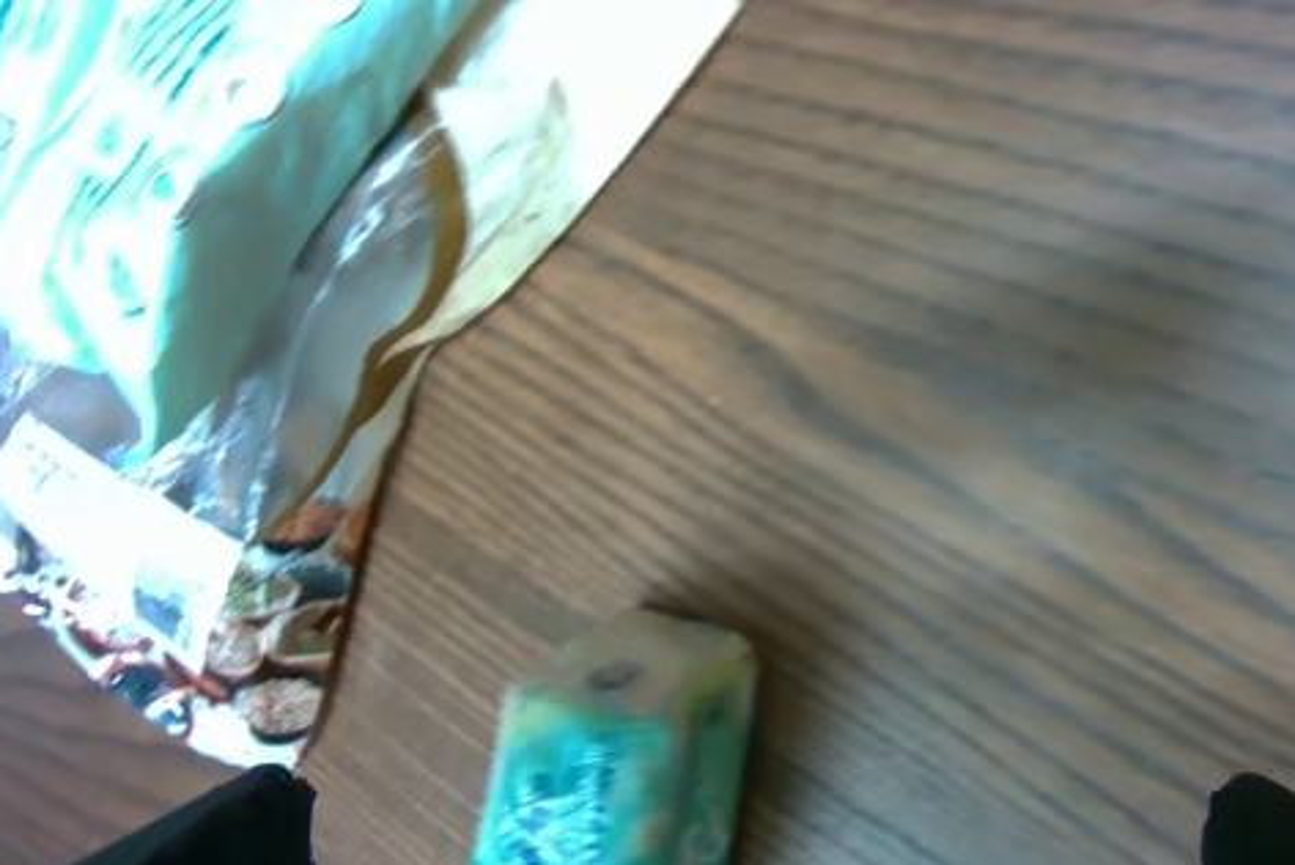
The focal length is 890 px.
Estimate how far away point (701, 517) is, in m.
0.170
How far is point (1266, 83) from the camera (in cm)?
13.1
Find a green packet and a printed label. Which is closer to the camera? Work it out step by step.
Green packet: pixel (621, 740), depth: about 12.2 cm
Printed label: pixel (141, 550), depth: about 17.5 cm
Depths: 12.2 < 17.5
Closer: green packet
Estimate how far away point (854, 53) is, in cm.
15.3
